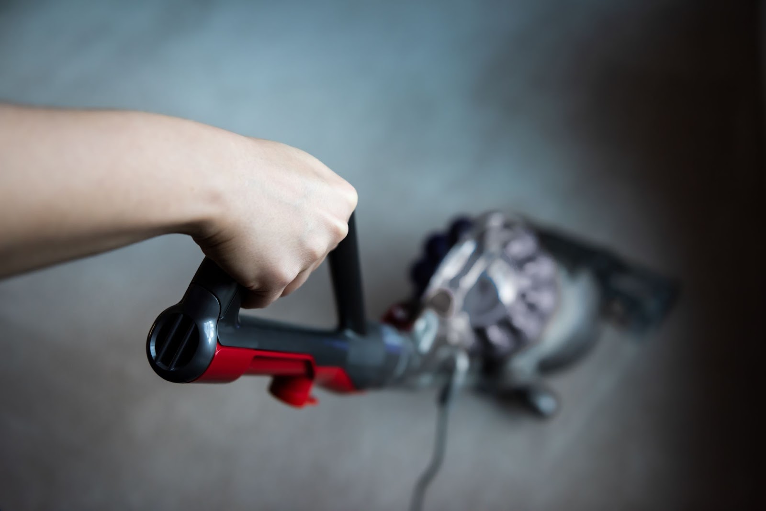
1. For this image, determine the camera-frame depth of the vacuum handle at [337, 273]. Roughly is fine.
56cm
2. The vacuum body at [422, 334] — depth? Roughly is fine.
74cm
